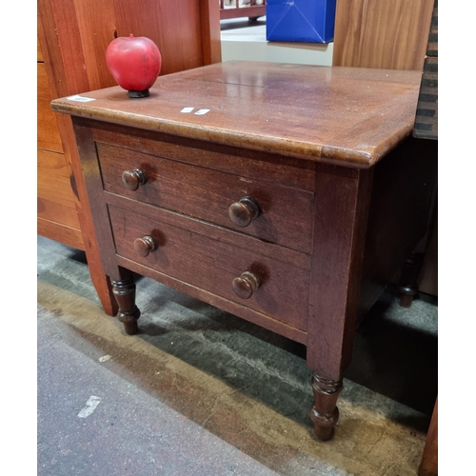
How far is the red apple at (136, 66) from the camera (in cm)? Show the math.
Edges: (132, 34), (132, 97)
Physical span ≈ 11.9 cm
Span in pixels = 97 − 34 = 63 px
Focal length ≈ 430 px
Depth = focal length × physical span ÷ span in pixels = 430 × 11.9 ÷ 63 = 81.2 cm
